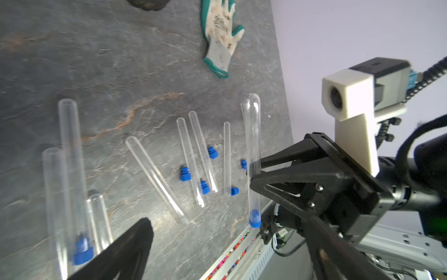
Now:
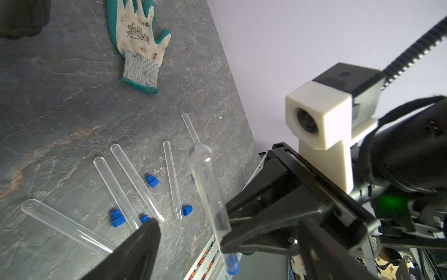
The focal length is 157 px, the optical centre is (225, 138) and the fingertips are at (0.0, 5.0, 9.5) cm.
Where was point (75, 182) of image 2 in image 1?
[162, 133]
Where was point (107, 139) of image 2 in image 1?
[187, 106]
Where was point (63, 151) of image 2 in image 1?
[159, 105]
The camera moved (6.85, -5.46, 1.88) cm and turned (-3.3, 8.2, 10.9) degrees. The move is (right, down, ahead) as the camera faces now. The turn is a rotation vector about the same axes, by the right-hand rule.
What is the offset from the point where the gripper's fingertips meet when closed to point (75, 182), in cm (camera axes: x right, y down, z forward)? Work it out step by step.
Same point in image 1: (162, 133)
Lens distortion: small
Without the rotation = (162, 133) rotated by (3.3, -8.2, -10.9) degrees = (133, 138)
Shift in x = 133 - 75 = 58 px
Pixels from centre = 133 - 225 = -92 px
Depth = (focal length × move right - pixels from centre × move ahead) / shift = (157 × 6.85 - (-92) × 1.88) / 58 = (1075.45 - (-172.96)) / 58 = 1248.41 / 58 = 21.5 cm
Right of the camera ≈ -20.6 cm
Down from the camera ≈ 5.8 cm
From the fingertips = (right, down, depth) - fingertips = (-20.6, 5.8, 21.5) - (0.0, 5.0, 9.5) = (-20.6, 0.8, 12.0) cm
Between the fingers? no
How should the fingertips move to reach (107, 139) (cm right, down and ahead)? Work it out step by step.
Same point in image 1: (187, 106)
Lens distortion: small
Without the rotation = (187, 106) rotated by (3.3, -8.2, -10.9) degrees = (155, 105)
Shift in x = 155 - 107 = 48 px
Pixels from centre = 155 - 225 = -70 px
Depth = (focal length × move right - pixels from centre × move ahead) / shift = (157 × 6.85 - (-70) × 1.88) / 48 = (1075.45 - (-131.6)) / 48 = 1207.05 / 48 = 25.1 cm
Right of the camera = (x - centre x) × depth / focal length = (107 - 225) × 25.1 / 157 = -18.9 cm
Down from the camera = (y - centre y) × depth / focal length = (139 - 138) × 25.1 / 157 = 0.2 cm
From the fingertips = (right, down, depth) - fingertips = (-18.9, 0.2, 25.1) - (0.0, 5.0, 9.5) = (-18.9, -4.8, 15.6) cm
Between the fingers? no
